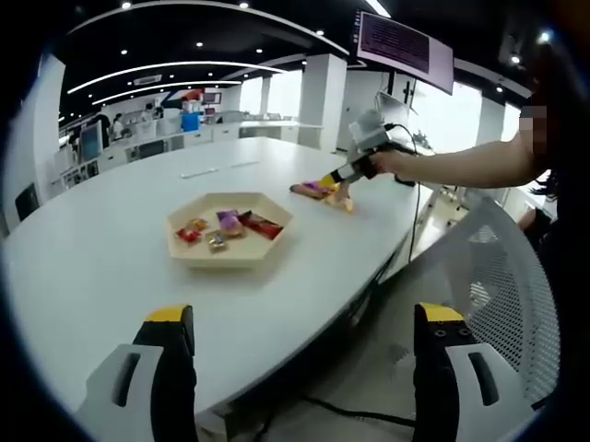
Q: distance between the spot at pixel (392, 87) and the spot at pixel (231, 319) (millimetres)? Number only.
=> 1178
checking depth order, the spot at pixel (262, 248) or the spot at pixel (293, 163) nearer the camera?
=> spot at pixel (262, 248)
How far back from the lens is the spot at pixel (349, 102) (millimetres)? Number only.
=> 4482
